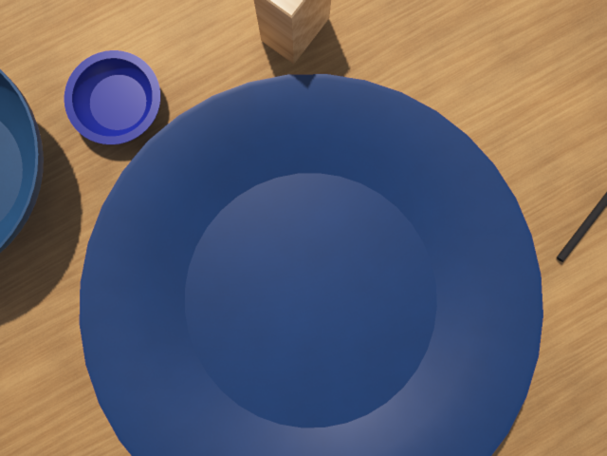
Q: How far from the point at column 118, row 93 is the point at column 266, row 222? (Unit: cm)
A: Approx. 11.1 centimeters.
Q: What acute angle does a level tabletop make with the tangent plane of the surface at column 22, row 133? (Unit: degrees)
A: Approx. 38 deg.
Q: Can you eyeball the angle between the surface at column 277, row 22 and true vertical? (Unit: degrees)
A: Approx. 0 deg.
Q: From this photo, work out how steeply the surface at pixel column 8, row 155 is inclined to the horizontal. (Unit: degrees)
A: Approx. 0 deg.
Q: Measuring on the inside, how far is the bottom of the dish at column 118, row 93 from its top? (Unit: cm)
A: Approx. 0.9 centimeters.
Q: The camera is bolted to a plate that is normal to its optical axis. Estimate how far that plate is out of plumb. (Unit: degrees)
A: Approx. 85 deg.
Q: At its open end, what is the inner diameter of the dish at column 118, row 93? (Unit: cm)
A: Approx. 4.3 centimeters.
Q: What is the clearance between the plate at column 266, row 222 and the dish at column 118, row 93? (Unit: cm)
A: Approx. 1.1 centimeters.
